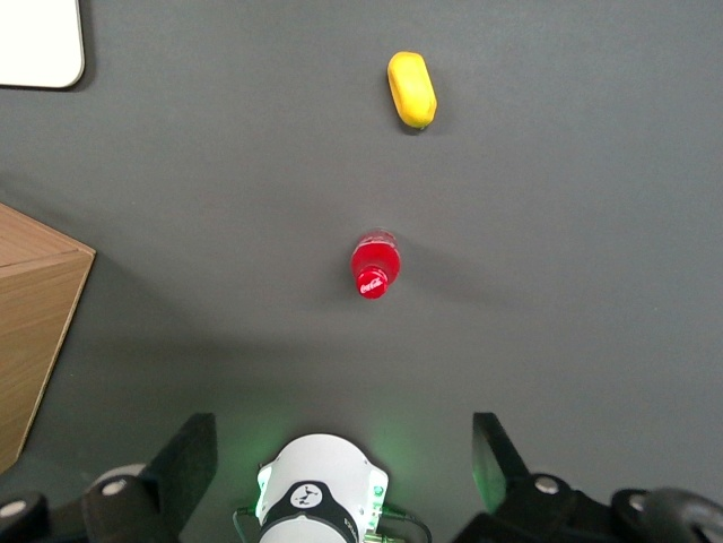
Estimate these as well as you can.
Pixel [400, 336] appears at a camera distance of 59.0 centimeters.
The tray seen at [40, 43] appears at a camera distance of 51.9 centimeters.
Pixel [73, 274] appears at a camera distance of 54.6 centimeters.
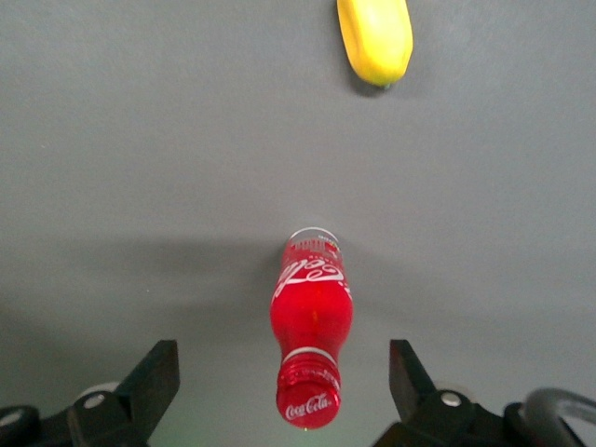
The coke bottle seen at [312, 331] appears at a camera distance of 18.4 centimeters.
Pixel [260, 255] appears at a camera distance of 33.1 centimeters.
Pixel [81, 151] appears at a camera distance of 30.9 centimeters.
